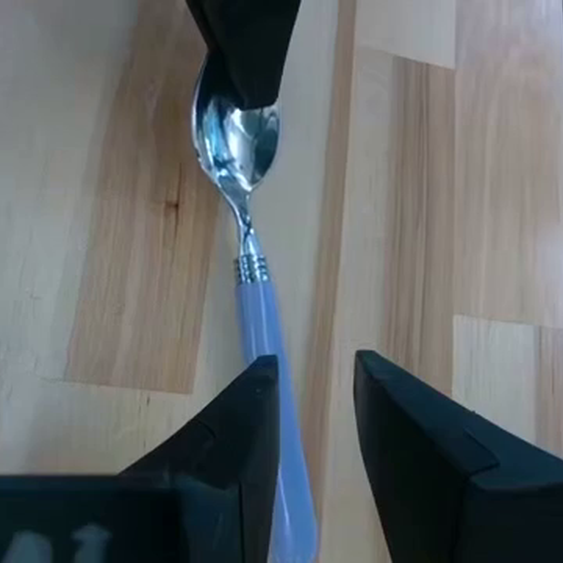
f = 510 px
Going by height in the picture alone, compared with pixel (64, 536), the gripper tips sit higher.
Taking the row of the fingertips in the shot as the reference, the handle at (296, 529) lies below it.
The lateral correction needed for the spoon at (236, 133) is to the left.
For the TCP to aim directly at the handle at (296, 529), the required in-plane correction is 0.00 m to the left and 0.06 m down.
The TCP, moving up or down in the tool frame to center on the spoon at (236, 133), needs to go 0.05 m up.
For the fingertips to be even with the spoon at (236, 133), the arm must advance 0.08 m.
